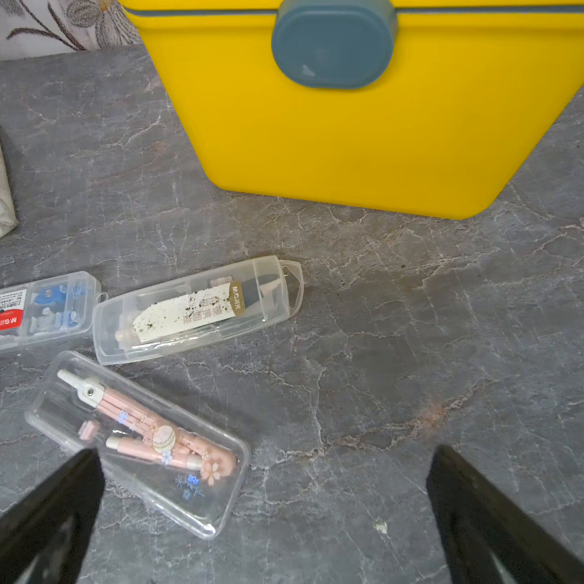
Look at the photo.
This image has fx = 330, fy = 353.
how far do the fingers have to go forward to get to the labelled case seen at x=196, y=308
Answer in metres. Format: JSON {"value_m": 0.115}
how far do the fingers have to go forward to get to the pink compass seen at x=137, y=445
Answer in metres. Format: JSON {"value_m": 0.068}
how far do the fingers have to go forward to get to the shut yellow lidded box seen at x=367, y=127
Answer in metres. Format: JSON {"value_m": 0.120}
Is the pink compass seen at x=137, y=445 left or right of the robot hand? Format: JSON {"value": "left"}
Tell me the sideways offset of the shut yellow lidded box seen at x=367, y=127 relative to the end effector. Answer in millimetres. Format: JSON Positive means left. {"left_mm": -53}
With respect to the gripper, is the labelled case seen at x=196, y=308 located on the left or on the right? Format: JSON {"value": "left"}
